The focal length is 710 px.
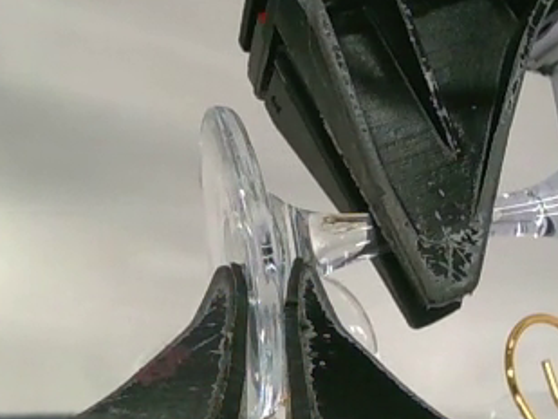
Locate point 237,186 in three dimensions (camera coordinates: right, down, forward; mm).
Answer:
(-9, -5, 153)

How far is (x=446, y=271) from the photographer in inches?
5.97

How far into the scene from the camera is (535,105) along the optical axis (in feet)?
2.841

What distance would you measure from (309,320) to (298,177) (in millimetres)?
557

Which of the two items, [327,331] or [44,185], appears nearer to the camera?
[327,331]

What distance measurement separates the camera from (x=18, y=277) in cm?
51.9

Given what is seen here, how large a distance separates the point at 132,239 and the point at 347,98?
17.15 inches

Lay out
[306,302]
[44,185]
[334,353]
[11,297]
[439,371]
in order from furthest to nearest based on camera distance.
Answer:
1. [439,371]
2. [44,185]
3. [11,297]
4. [306,302]
5. [334,353]

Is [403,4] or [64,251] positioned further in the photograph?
[64,251]

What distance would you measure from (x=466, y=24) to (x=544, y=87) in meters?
0.780

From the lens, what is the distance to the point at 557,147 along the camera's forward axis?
853 millimetres

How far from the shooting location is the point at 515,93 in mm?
167

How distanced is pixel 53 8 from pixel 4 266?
237mm

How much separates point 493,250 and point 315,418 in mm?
702

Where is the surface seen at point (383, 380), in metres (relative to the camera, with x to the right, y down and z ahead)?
(0.013, 0.021, 0.089)

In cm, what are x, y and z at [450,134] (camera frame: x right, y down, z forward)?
(3.9, -1.7, 16.1)

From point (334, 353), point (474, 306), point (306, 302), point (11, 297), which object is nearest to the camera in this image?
point (334, 353)

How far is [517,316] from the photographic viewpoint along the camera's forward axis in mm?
721

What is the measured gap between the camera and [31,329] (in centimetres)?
51.0

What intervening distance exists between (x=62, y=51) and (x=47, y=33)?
0.020 m

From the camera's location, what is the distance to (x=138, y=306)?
0.551 m

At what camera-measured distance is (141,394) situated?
0.084 m
